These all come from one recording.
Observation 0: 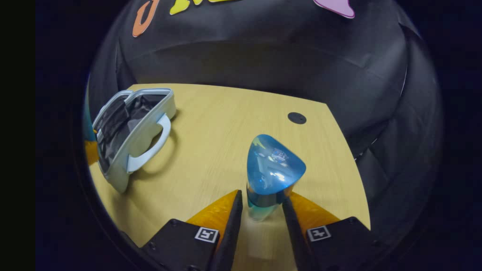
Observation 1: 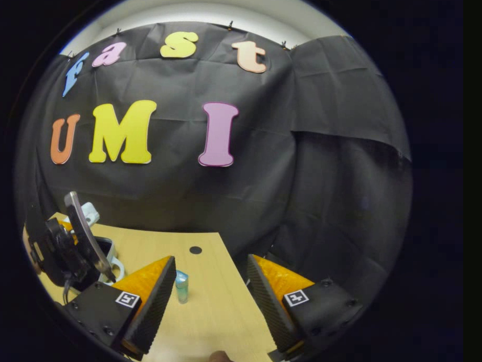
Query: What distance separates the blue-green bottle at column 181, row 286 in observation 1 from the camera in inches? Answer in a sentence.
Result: The depth is 11.8 inches.
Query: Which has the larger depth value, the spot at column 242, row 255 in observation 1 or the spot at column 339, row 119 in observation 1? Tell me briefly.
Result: the spot at column 242, row 255 in observation 1
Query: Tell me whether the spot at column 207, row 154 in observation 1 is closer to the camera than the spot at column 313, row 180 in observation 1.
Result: yes
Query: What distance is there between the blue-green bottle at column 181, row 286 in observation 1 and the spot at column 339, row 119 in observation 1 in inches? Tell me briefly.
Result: About 37.4 inches, straight-line.
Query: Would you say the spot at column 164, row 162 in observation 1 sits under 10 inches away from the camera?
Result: no
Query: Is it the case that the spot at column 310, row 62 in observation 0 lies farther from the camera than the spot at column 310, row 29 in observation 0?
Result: yes
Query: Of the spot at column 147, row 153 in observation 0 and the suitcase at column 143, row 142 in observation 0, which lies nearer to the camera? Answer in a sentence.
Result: It's the spot at column 147, row 153 in observation 0.
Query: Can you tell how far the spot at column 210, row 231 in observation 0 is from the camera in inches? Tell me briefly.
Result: Maybe 2.9 inches.
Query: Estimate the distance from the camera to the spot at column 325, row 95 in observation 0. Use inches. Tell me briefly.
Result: Maybe 17.8 inches.
